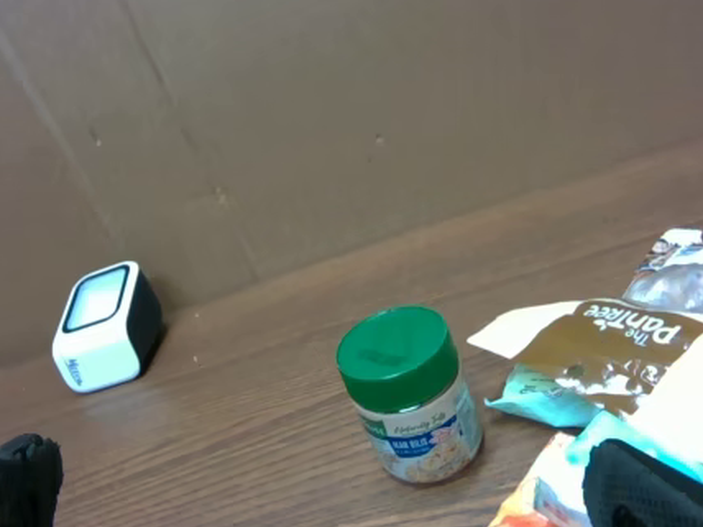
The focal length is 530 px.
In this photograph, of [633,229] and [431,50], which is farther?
[431,50]

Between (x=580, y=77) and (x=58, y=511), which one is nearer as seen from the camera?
(x=58, y=511)

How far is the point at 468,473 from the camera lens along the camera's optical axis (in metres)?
0.306

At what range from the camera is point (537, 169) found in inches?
23.61

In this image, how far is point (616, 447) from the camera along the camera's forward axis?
88 millimetres

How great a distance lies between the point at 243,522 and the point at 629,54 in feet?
1.828

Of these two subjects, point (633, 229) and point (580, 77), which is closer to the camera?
point (633, 229)

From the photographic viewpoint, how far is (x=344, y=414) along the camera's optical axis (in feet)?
1.267

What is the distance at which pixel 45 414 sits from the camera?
1.787 ft

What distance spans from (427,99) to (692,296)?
0.332 meters

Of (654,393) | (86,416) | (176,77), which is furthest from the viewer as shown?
(176,77)

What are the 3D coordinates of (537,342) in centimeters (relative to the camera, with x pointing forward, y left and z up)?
(29.7, -10.3, -4.4)

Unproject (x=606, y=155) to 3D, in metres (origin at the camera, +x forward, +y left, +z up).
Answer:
(0.594, -0.281, 0.119)

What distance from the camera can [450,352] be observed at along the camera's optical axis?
28.7 centimetres

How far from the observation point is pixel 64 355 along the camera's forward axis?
532 mm

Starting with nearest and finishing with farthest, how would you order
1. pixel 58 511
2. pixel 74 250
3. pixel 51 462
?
pixel 51 462, pixel 58 511, pixel 74 250

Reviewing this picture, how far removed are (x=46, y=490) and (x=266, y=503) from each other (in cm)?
27.3

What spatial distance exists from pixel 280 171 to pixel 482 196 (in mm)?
231

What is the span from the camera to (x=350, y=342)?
30.9 cm

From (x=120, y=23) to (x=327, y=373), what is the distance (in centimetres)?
40.6

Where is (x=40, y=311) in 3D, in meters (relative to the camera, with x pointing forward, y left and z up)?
(0.688, 0.412, -0.063)

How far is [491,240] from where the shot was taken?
53.9 cm

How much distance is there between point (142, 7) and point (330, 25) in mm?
189
